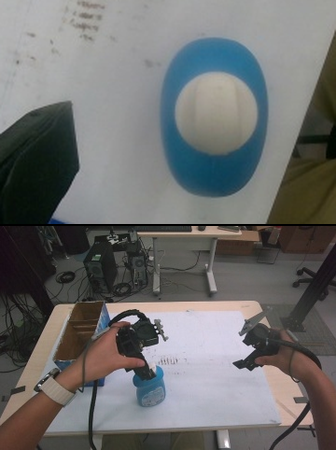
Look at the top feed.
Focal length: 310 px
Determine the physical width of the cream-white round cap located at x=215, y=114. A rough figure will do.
Roughly 3 cm.
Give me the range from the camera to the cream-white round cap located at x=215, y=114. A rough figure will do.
I'd say 12 cm.
